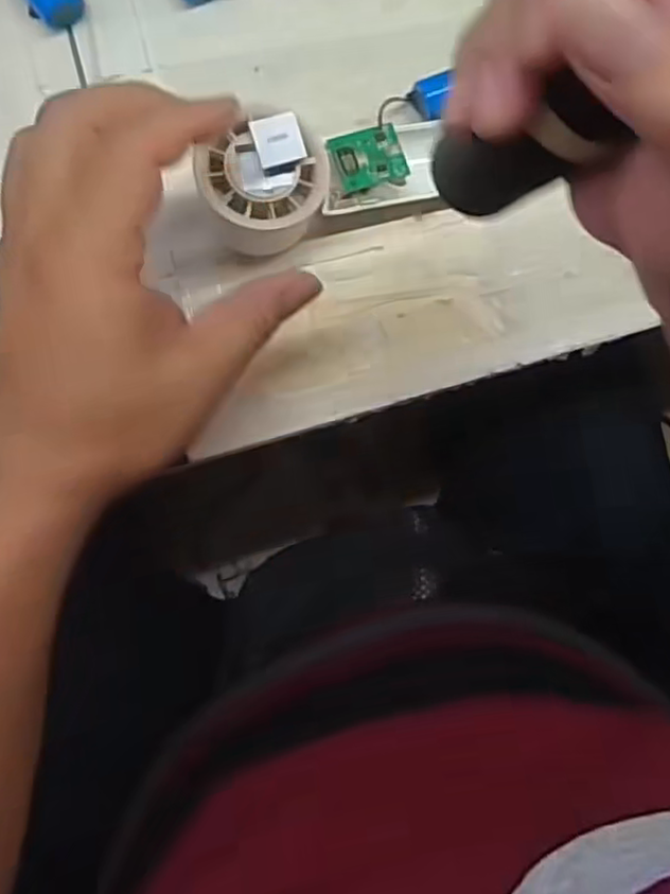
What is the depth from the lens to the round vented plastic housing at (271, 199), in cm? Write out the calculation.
Opposite edges: (260, 108), (260, 259)
Physical span parallel to the image plane ≈ 6.9 cm
Apparent span = 259 - 108 = 151 px
Focal length ≈ 710 px
Distance from the camera = focal length · physical span / apparent span = 710 · 6.9 / 151 = 32.4 cm
